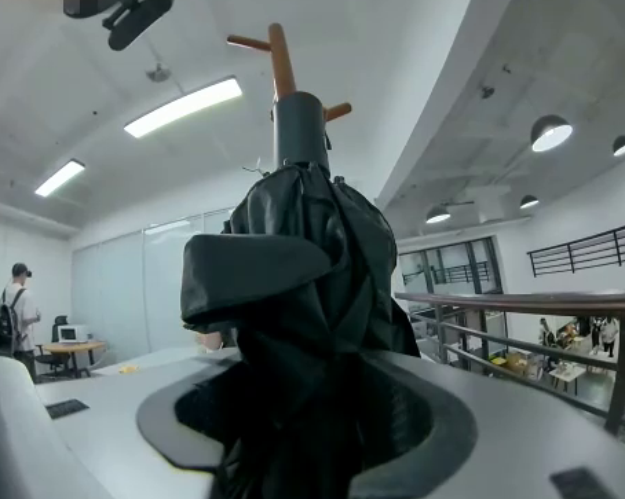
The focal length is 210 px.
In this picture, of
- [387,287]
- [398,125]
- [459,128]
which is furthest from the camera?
[459,128]

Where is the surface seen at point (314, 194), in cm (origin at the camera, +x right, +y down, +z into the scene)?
(0.1, -2.3, 8.5)

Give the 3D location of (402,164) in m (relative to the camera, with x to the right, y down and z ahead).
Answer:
(0.836, -0.781, 1.757)

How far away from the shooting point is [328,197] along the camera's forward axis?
3.37 inches

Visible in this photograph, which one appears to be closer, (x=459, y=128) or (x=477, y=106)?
(x=477, y=106)

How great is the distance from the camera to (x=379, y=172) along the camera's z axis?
2.205m

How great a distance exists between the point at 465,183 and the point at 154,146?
5.554 meters

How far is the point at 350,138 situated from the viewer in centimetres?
258.9

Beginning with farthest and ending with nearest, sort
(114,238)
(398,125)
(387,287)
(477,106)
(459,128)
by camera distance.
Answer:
(114,238) → (459,128) → (477,106) → (398,125) → (387,287)

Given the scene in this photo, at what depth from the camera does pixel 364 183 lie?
2495mm

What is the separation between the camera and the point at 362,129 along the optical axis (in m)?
2.514

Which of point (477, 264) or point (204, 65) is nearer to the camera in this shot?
point (204, 65)

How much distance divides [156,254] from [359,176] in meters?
3.194

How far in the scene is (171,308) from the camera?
260.3cm

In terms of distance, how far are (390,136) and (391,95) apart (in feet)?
1.233

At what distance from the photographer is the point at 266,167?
9.351ft

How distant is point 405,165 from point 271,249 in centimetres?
208.2

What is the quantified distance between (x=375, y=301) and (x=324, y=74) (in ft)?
9.229

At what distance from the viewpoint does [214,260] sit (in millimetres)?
64

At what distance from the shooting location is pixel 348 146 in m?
2.584

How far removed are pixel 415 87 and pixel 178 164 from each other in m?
3.218

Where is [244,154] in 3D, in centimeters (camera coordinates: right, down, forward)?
(-98.9, -139.0, 277.3)

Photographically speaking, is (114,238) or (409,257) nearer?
(114,238)
